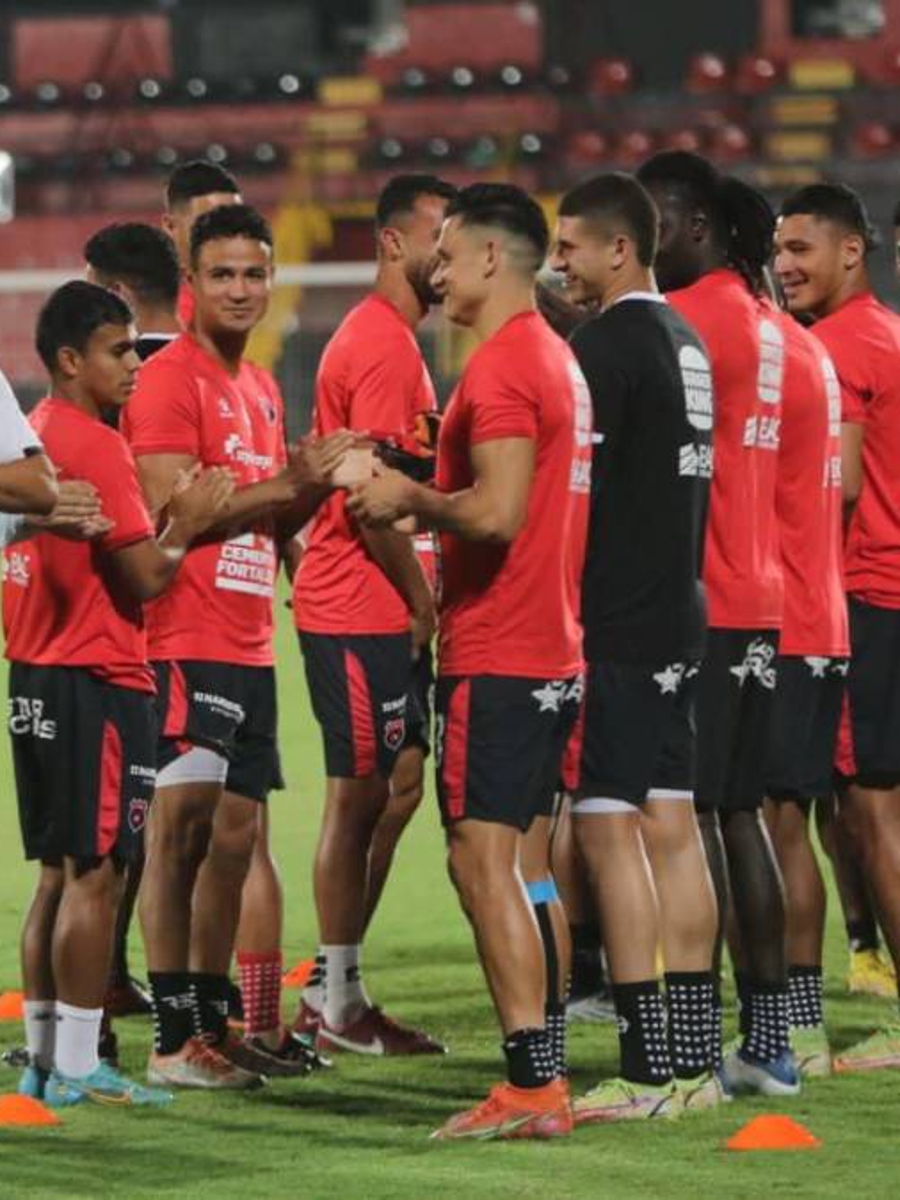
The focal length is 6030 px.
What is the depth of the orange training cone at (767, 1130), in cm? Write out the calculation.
Edges: (726, 1141), (819, 1140)
Real size ≈ 20.9 cm
Apparent size = √((819 - 726)² + (1141 - 1140)²) = 93 px
Depth = focal length · real size / apparent size = 6030 · 20.9 / 93 = 1355.1 cm
